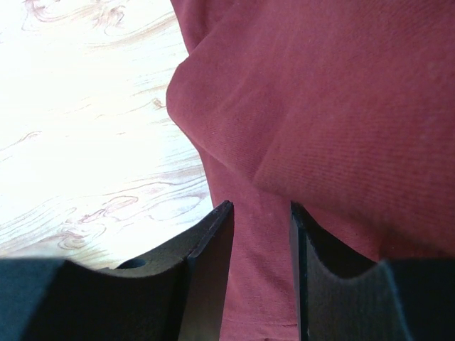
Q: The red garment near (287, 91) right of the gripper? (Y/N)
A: Y
